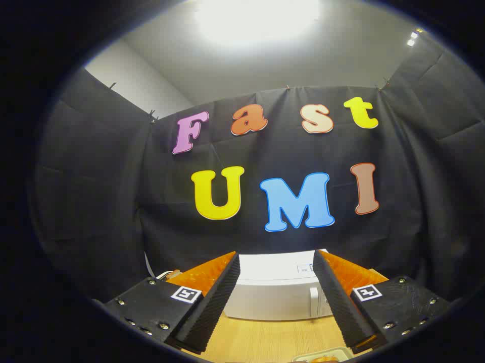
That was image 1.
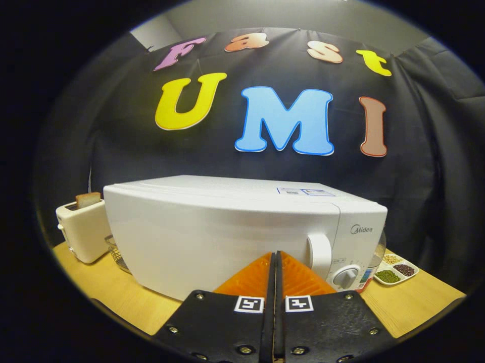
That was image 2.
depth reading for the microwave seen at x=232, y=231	6.1 inches
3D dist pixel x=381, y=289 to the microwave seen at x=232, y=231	14.8 inches
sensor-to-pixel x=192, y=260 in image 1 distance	32.3 inches
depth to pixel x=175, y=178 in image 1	37.0 inches
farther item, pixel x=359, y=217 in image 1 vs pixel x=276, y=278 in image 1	pixel x=359, y=217 in image 1
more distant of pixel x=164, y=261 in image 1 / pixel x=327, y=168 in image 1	pixel x=164, y=261 in image 1
